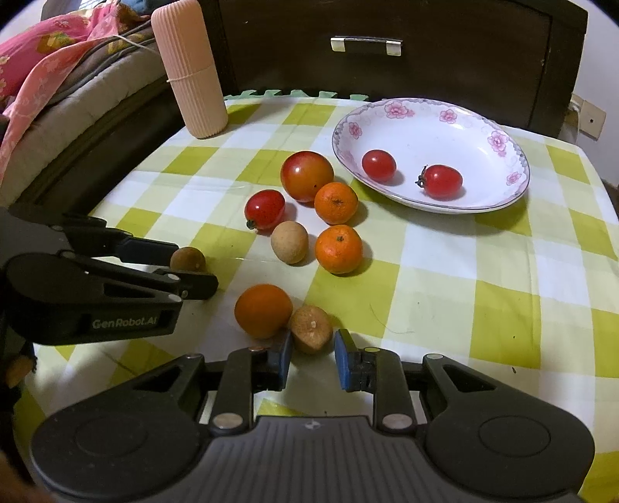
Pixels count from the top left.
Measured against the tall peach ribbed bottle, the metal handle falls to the right in the image.
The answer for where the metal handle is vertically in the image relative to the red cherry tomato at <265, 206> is up.
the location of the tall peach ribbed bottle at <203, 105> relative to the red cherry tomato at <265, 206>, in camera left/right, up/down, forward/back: 9.7 centimeters to the left, 15.1 centimeters up and 7.8 centimeters forward
